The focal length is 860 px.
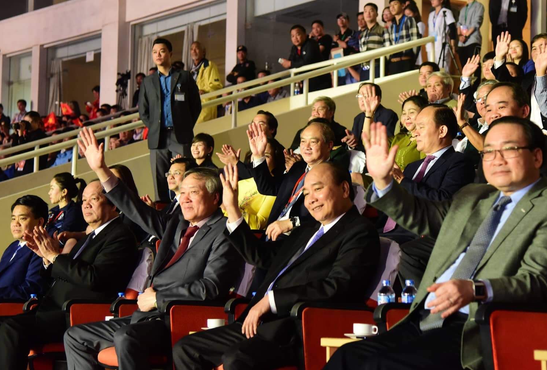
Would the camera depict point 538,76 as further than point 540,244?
Yes

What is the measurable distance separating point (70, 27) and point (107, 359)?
14435mm

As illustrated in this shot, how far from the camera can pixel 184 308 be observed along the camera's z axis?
4117 mm

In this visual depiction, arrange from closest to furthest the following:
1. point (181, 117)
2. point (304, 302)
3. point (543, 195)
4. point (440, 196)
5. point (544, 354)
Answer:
point (544, 354) < point (543, 195) < point (304, 302) < point (440, 196) < point (181, 117)

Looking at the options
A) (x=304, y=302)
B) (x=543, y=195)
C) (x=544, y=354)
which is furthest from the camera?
(x=304, y=302)

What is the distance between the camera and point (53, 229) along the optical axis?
644cm

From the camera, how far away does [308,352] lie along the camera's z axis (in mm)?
3445

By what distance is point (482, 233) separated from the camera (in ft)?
10.0

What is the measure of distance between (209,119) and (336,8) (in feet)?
12.8

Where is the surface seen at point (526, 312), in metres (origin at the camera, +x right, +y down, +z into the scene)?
(0.80, 0.40, 2.71)

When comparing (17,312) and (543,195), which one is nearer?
(543,195)

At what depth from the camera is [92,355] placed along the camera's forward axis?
4486 mm

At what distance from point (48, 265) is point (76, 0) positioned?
13.2 metres

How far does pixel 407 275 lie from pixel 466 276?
3.78ft

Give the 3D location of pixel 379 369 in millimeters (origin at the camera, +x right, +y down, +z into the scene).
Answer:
(354, 617, 2881)

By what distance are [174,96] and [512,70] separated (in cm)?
304

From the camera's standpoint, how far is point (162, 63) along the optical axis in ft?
25.7

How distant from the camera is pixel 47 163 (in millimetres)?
11426

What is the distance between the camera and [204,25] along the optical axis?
1556 cm

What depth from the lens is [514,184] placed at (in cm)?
302

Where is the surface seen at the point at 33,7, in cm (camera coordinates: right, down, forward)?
(-525, -389, 1889)

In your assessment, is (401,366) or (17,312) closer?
(401,366)

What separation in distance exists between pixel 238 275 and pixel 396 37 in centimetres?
672
